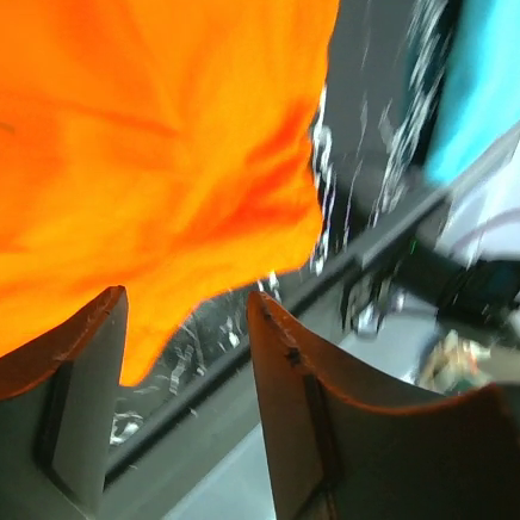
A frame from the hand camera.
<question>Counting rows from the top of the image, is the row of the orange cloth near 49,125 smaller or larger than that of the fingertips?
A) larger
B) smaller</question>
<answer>B)</answer>
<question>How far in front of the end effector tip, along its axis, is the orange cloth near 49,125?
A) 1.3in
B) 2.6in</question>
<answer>B)</answer>
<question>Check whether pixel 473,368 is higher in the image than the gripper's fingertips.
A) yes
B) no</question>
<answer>B)</answer>
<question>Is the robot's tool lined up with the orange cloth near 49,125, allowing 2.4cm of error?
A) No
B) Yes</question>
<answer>A)</answer>
